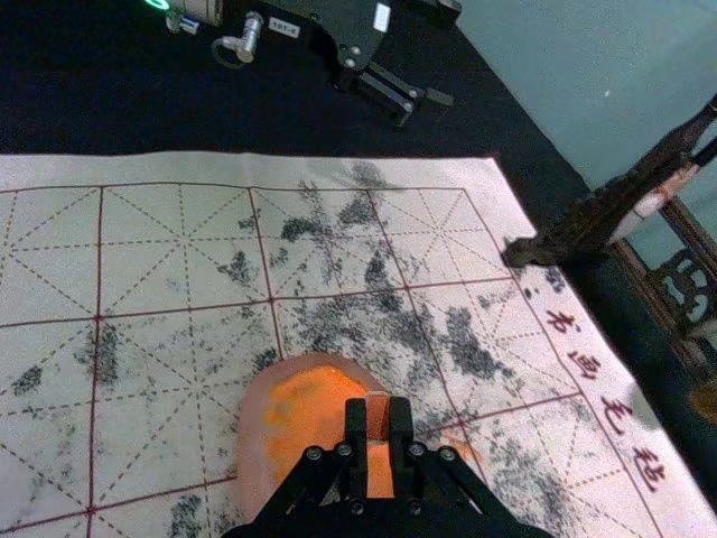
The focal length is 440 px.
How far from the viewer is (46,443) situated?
20.6cm

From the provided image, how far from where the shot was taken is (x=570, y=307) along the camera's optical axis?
35.0cm

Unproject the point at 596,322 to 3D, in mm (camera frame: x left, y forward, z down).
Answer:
(-190, 347, 42)

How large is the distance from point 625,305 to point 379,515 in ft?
1.138

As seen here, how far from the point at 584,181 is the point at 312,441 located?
40.3 cm

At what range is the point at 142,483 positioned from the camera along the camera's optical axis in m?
0.207

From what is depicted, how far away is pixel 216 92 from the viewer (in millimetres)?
389

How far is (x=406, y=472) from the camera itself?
5.08 inches

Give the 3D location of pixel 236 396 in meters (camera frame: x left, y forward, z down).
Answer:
(0.065, 0.242, 0.070)

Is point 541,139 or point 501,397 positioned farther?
point 541,139

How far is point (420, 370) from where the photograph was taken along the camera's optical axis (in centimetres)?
28.1

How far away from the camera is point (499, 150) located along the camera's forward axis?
0.460 meters

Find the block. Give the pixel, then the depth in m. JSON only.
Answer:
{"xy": [378, 416], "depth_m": 0.156}

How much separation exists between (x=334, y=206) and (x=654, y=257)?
0.298 metres

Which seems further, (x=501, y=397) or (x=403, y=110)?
(x=501, y=397)

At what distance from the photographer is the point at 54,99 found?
13.15 inches

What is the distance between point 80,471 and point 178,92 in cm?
30.2

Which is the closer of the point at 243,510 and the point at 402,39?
the point at 243,510
